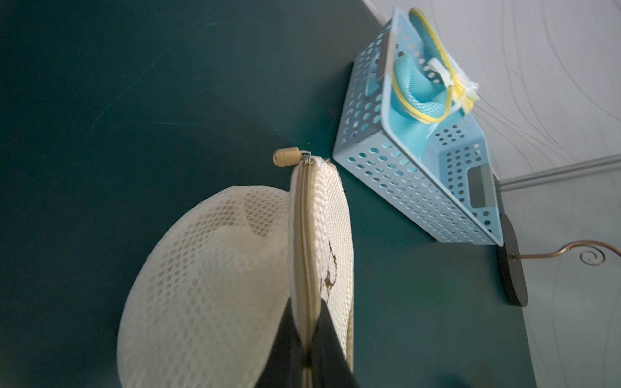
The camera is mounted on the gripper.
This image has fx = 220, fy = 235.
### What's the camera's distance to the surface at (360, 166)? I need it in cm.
Looks like 25.7 cm.

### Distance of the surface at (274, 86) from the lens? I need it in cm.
23.8 cm.

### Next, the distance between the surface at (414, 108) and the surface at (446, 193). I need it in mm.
That's roughly 96 mm.

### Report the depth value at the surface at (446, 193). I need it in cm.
It's about 24.4 cm away.

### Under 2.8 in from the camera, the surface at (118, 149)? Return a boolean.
False

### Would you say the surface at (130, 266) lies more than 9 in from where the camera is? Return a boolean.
False

